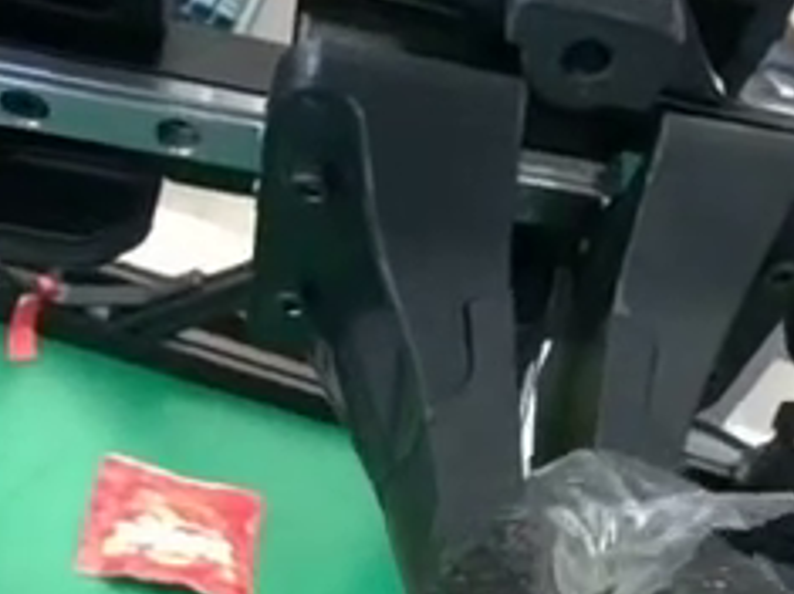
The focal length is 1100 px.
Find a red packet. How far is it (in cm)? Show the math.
Pixel: (170, 528)
Opposite edges: (89, 512), (254, 550)
Apparent size = sqrt((254 - 89)^2 + (550 - 512)^2) = 169 px
True size ≈ 8.1 cm
Distance from the camera = focal length * true size / apparent size = 1100 * 8.1 / 169 = 52.7 cm
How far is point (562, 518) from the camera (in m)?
0.100
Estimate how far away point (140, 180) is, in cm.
16.9
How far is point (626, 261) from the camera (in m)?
0.137
